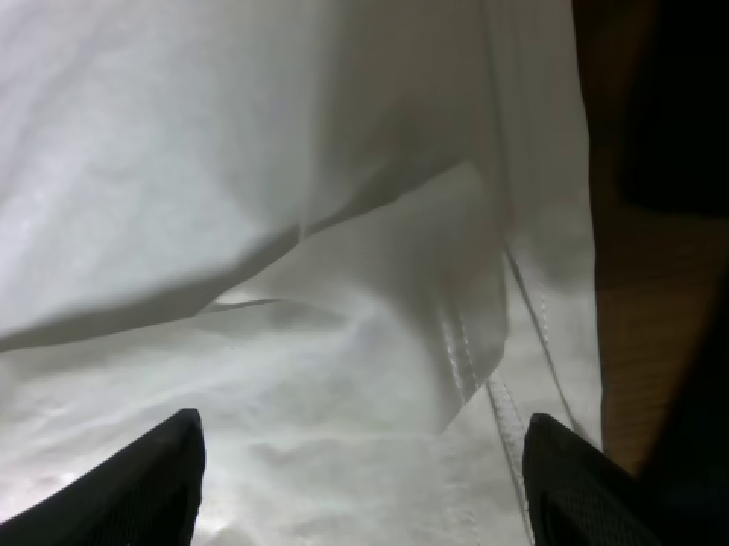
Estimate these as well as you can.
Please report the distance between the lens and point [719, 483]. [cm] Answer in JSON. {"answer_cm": 13.7}
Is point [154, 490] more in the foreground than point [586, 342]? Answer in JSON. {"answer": true}
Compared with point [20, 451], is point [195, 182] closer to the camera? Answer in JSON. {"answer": true}
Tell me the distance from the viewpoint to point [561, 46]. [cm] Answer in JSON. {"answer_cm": 11.3}
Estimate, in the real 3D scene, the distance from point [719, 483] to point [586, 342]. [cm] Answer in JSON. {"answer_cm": 5.7}
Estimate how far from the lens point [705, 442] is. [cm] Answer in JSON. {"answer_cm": 13.4}
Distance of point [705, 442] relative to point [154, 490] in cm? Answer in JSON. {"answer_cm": 14.0}
